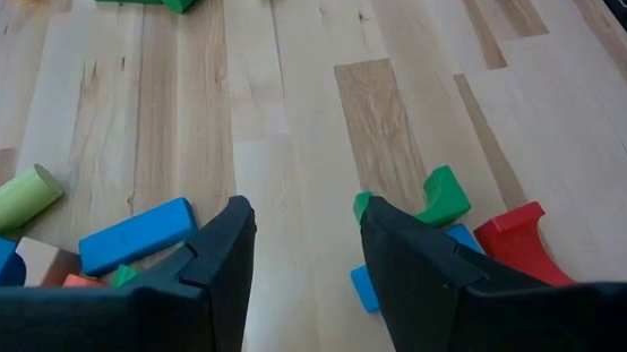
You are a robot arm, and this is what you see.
[request] Does the TCP fall short of the red arch block at pixel 507,234 after 4 centimeters along its heading?
(A) No (B) Yes
[reply] B
[request] Aligning with the red arch block at pixel 507,234. Lateral correction? Vertical correction?
(A) left 12.4 centimeters and down 6.1 centimeters (B) left 12.4 centimeters and up 6.1 centimeters (C) right 12.4 centimeters and down 6.1 centimeters (D) right 12.4 centimeters and up 6.1 centimeters
[reply] C
